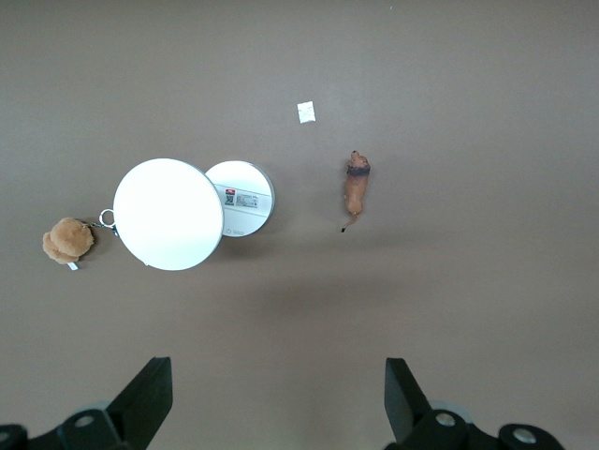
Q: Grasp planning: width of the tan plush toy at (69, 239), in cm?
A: Looks like 7.9 centimeters.
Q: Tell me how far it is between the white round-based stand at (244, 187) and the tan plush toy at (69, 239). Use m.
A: Just about 0.297 meters.
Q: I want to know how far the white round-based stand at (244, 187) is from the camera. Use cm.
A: Approximately 55.8 centimeters.
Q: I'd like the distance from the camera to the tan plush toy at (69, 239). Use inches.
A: I'd say 22.7 inches.
